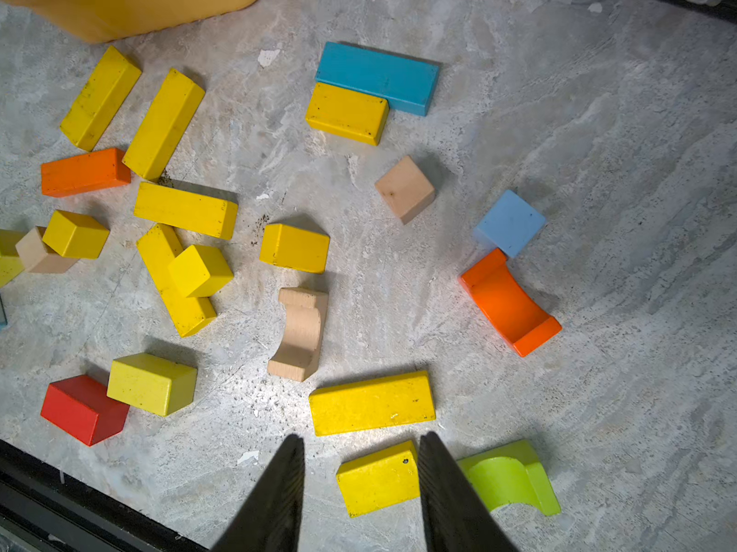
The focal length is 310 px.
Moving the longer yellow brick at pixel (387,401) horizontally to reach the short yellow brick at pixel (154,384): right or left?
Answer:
left
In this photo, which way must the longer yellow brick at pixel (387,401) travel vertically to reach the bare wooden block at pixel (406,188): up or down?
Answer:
up
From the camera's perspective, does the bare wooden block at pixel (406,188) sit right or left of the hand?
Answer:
right
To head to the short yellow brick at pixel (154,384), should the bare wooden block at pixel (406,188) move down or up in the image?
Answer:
down
